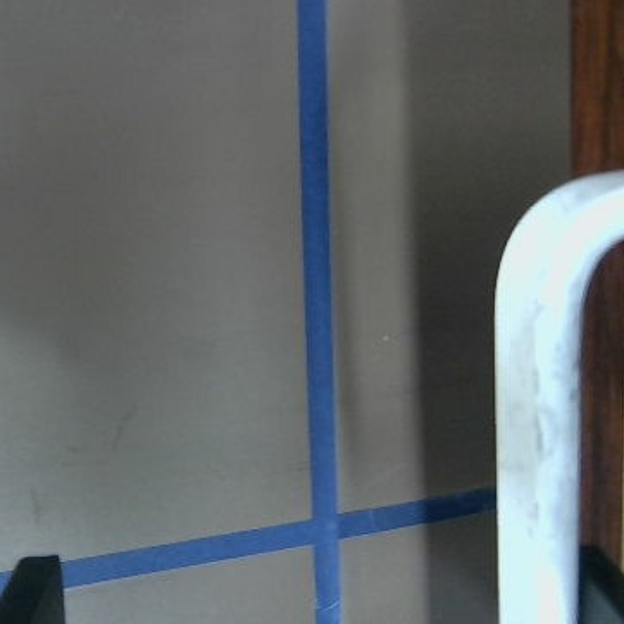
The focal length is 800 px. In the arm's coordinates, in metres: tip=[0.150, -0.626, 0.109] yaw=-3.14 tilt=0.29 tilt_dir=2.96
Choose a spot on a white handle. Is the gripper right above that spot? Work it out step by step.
White handle: at (557, 243)
Going straight down, the gripper lands at: (184, 402)
Offset right in the picture ≈ 0.030 m
Offset up in the picture ≈ 0.068 m
Picture right, in the arm's axes = (cos(yaw), sin(yaw)) = (cos(-3.14), sin(-3.14)) = (-1.000, -0.002)
Picture up, in the arm's axes = (-sin(yaw), cos(yaw)) = (0.002, -1.000)
Move = offset right × picture right + offset up × picture up = 0.030 × (-1.000, -0.002) + 0.068 × (0.002, -1.000) = (-0.030, -0.068) m
Target = tip + move = (0.150, -0.626) + (-0.030, -0.068) = (0.120, -0.694) m
Distance to move = √((-0.030)² + (-0.068)²) = 0.074 m
Lined up (within 0.02 m)? 0.074 ≥ 0.02, so no
